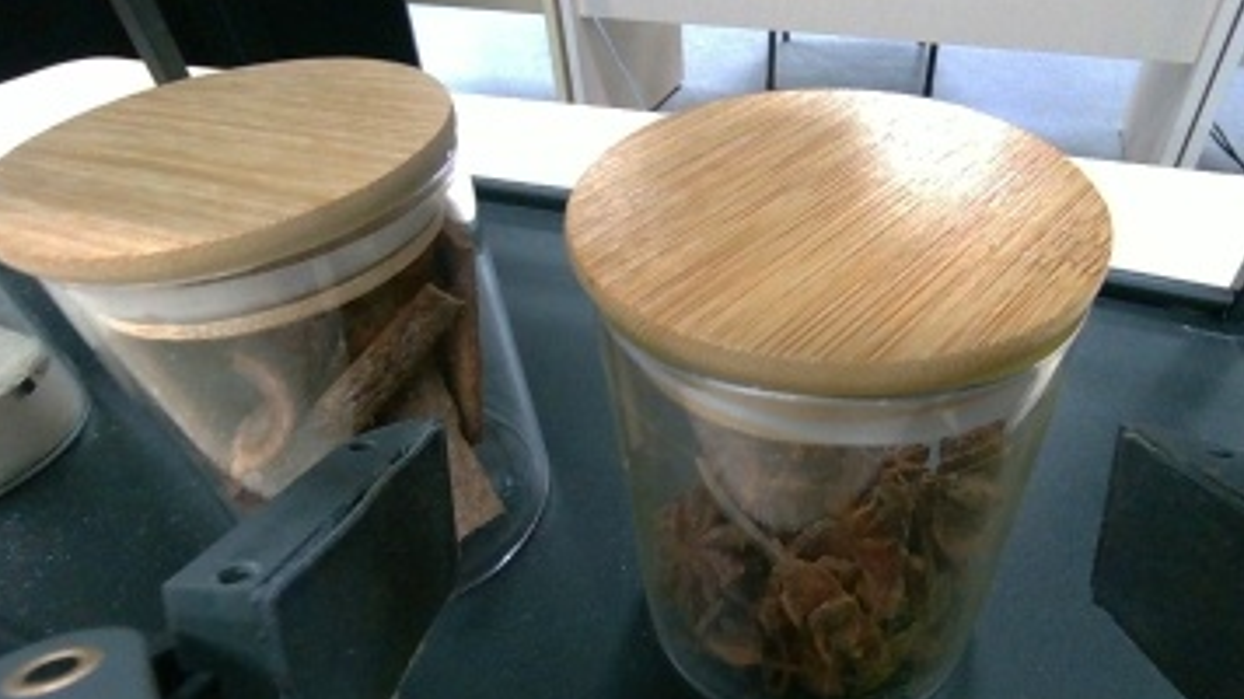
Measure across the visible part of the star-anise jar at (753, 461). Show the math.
Physical span ~ 10.5 cm
Endpoints: (677, 669), (889, 95)
Span in the image = sqrt((889 - 677)**2 + (669 - 95)**2) = 612 px
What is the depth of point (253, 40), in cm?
104.9
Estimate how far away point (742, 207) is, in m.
0.097
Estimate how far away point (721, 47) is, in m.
2.264
